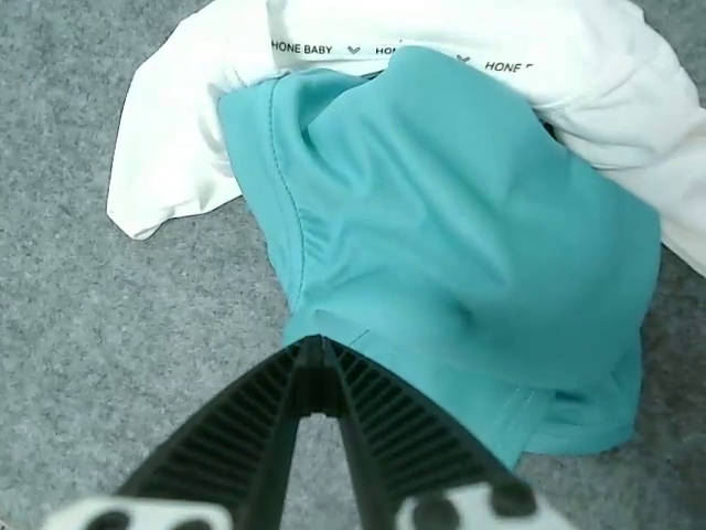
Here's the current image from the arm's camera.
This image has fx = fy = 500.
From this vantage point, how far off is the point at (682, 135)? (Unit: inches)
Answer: 7.7 inches
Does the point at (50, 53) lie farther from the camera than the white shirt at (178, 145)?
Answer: yes
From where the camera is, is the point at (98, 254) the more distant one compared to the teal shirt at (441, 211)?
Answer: yes
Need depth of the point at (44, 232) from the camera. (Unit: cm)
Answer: 26.8 centimeters
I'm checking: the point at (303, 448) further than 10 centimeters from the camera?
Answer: yes
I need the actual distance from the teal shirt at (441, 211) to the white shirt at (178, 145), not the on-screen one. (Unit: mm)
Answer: 135 millimeters
